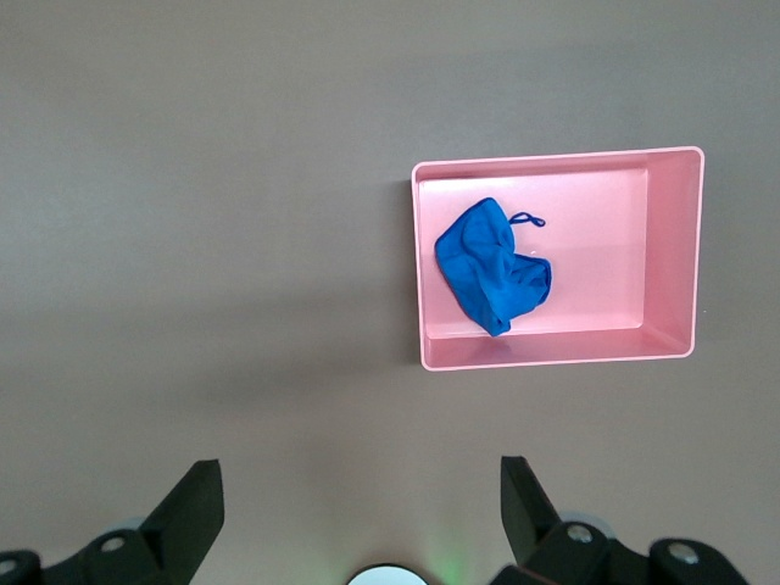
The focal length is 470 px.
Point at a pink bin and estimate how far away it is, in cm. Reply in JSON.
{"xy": [618, 240], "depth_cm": 62.5}
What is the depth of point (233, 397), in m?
0.679
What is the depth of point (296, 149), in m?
0.612
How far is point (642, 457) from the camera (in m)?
0.683
